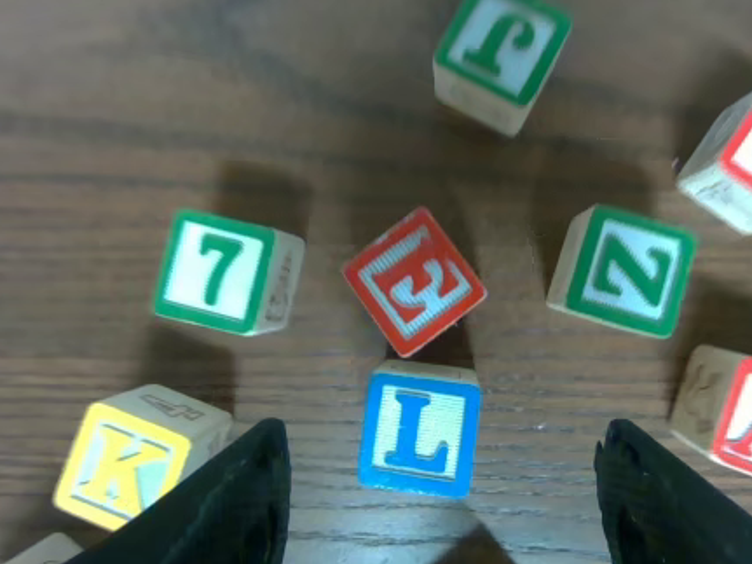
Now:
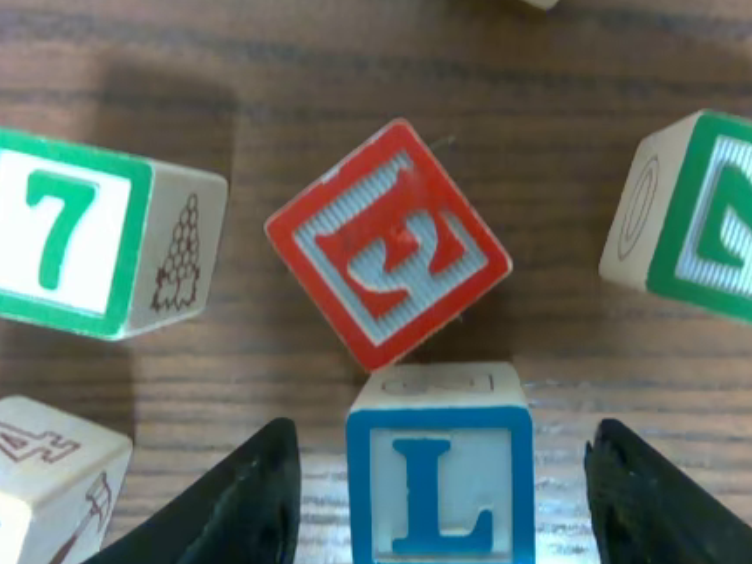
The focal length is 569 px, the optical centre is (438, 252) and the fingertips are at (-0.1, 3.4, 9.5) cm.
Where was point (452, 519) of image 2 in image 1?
[423, 448]
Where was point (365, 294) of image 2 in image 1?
[399, 308]
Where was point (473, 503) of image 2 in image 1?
[437, 439]
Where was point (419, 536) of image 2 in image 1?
[402, 456]
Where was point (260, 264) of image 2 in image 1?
[323, 295]
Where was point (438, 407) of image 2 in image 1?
[425, 378]
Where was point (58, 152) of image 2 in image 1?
[220, 223]
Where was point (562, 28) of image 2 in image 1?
[521, 149]
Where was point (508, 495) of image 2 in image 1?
[458, 438]
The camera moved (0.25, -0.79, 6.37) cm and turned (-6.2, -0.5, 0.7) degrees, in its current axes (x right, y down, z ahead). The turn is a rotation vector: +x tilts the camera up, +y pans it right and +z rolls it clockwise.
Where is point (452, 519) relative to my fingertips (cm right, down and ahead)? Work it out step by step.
Match in image 1: (423, 448)
Lens distortion: small
Without the rotation = (423, 448) rotated by (6.2, 0.5, -0.7) degrees = (430, 381)
Shift in y = 381 - 519 = -138 px
Pixels from centre = 381 - 252 = 129 px
Depth = (focal length × move down - pixels from centre × move ahead) / shift = (569 × (-0.79) - 129 × 6.37) / (-138) = (-449.51 - 821.73) / (-138) = -1271.24 / (-138) = 9.2 cm
Right of the camera = (x - centre x) × depth / focal length = (452 - 438) × 9.2 / 569 = 0.2 cm
Down from the camera = (y - centre y) × depth / focal length = (519 - 252) × 9.2 / 569 = 4.3 cm
Offset = (right, down, depth) - fingertips = (0.2, 4.3, 9.2) - (-0.1, 3.4, 9.5) = (0.3, 0.9, -0.3) cm
Between the fingers? yes
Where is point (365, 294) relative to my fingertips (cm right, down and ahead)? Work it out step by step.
Match in image 1: (399, 308)
Lens distortion: small
Without the rotation = (399, 308) rotated by (6.2, 0.5, -0.7) degrees = (404, 247)
Shift in y = 247 - 294 = -47 px
Pixels from centre = 247 - 252 = -5 px
Depth = (focal length × move down - pixels from centre × move ahead) / shift = (569 × (-0.79) - (-5) × 6.37) / (-47) = (-449.51 - (-31.85)) / (-47) = -417.66 / (-47) = 8.9 cm
Right of the camera = (x - centre x) × depth / focal length = (365 - 438) × 8.9 / 569 = -1.1 cm
Down from the camera = (y - centre y) × depth / focal length = (294 - 252) × 8.9 / 569 = 0.7 cm
Offset = (right, down, depth) - fingertips = (-1.1, 0.7, 8.9) - (-0.1, 3.4, 9.5) = (-1.0, -2.7, -0.6) cm
Between the fingers? no
